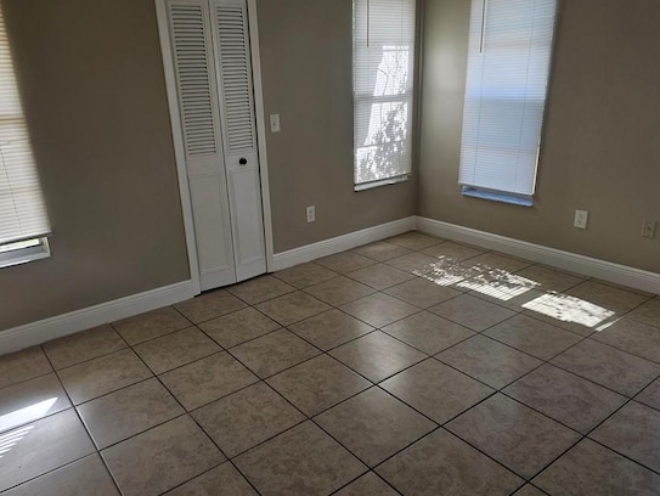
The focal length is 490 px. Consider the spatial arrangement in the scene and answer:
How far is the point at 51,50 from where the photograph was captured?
251cm

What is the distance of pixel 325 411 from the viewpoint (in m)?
2.20

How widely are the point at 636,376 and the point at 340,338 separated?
4.83 feet

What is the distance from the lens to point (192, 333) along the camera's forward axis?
291 cm

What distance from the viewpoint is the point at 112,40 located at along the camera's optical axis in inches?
106

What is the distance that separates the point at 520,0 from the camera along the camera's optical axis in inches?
136

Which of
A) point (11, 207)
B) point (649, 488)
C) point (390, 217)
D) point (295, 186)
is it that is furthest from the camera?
point (390, 217)

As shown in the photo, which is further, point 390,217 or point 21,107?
point 390,217

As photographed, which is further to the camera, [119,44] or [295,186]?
[295,186]

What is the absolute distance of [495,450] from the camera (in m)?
1.97

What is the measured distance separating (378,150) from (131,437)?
2960 mm

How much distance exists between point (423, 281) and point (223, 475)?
212 centimetres

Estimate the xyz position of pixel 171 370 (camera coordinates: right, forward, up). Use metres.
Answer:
(-0.83, 2.54, -0.64)

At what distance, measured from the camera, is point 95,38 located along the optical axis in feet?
8.65

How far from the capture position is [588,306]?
3122 millimetres

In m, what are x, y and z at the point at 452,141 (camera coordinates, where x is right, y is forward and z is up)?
(1.03, 4.17, 0.90)

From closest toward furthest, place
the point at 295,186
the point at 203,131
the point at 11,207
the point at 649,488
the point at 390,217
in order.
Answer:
the point at 649,488, the point at 11,207, the point at 203,131, the point at 295,186, the point at 390,217

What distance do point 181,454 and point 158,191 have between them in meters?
1.69

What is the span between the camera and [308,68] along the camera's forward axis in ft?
11.7

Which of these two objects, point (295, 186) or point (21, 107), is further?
point (295, 186)

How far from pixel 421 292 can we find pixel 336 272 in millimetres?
705

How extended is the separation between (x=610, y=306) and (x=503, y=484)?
5.88 feet

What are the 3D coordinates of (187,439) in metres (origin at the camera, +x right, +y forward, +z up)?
(-0.61, 2.05, -0.81)
